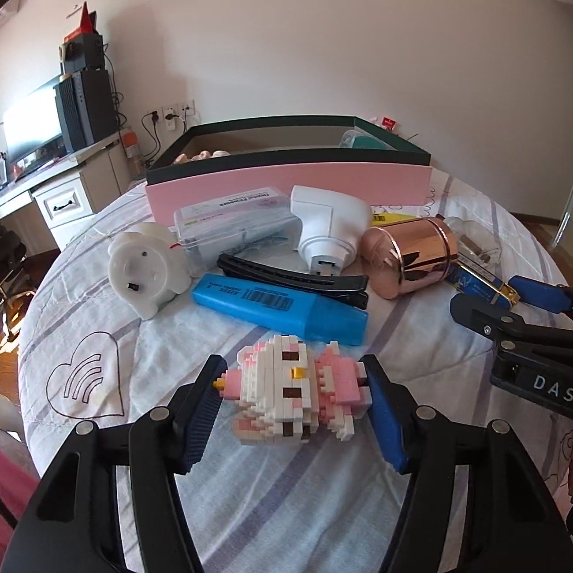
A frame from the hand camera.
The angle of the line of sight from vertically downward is 47 deg.
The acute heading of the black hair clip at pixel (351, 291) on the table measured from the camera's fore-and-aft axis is 66 deg.
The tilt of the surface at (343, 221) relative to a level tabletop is 41 deg.
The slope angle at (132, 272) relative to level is 73 deg.
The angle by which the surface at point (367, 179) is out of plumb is 1 deg.
